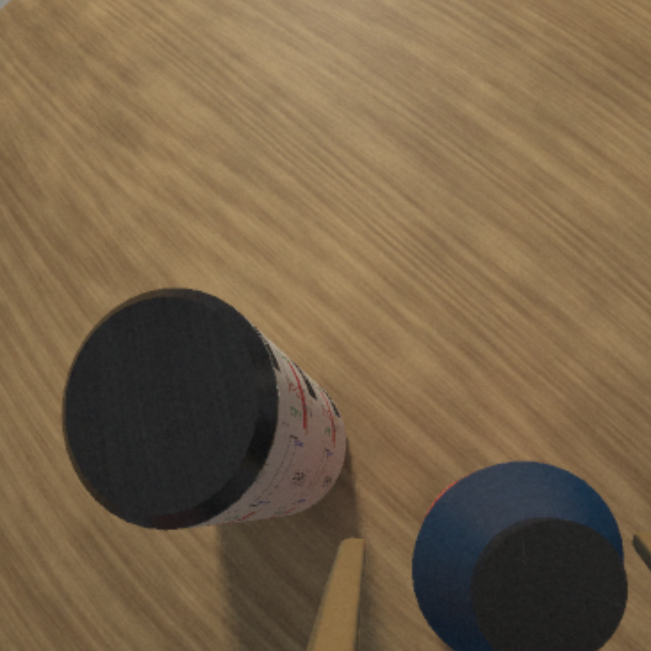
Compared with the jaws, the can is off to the left.
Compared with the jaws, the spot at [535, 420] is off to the right.
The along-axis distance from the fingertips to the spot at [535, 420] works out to thirteen centimetres.
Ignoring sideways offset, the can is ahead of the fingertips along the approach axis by two centimetres.
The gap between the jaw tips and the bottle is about two centimetres.
